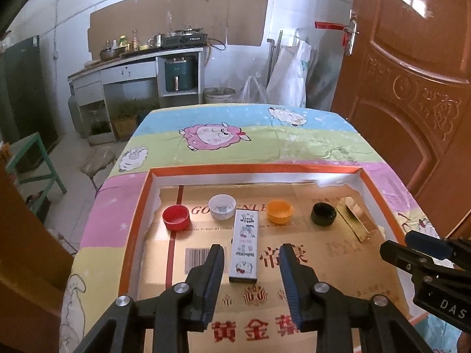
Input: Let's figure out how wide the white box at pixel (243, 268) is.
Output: approximately 2 cm
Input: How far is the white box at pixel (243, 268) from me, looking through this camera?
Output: approximately 17 cm
